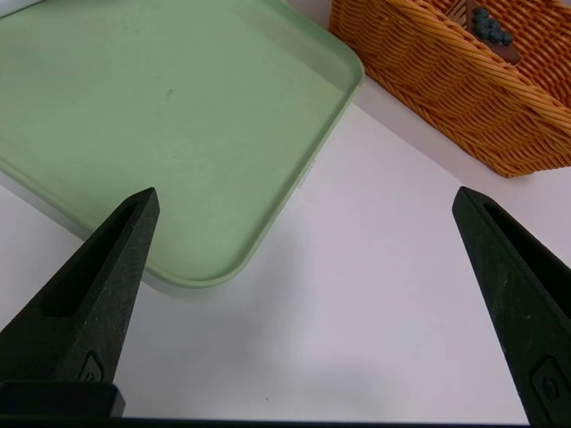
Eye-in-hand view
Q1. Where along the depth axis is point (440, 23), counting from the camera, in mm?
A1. 273

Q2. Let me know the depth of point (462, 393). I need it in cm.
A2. 24.3

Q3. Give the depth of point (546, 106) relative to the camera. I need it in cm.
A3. 27.8

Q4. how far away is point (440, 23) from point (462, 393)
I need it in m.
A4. 0.248

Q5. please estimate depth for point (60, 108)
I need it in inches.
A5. 8.9

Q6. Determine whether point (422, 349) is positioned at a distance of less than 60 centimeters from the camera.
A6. yes

